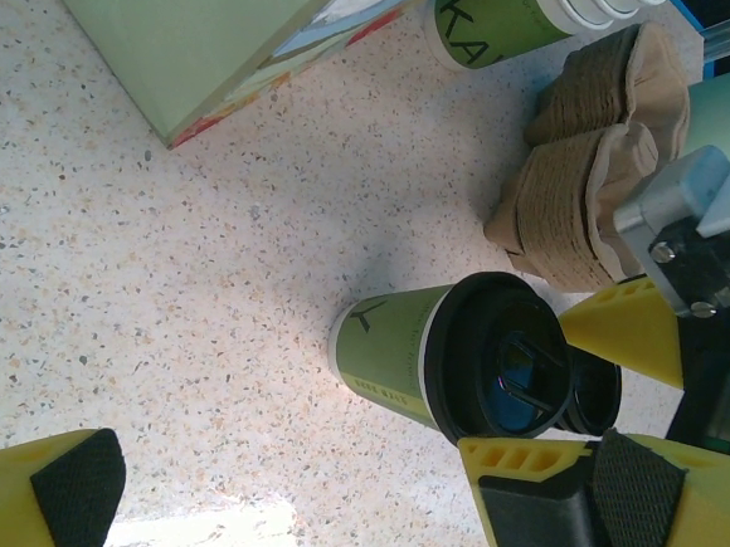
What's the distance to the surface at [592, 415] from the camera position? 402mm
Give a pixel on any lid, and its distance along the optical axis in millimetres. [502, 372], 219mm
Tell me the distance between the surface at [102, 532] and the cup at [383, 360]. 175mm
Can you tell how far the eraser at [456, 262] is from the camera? Not in frame
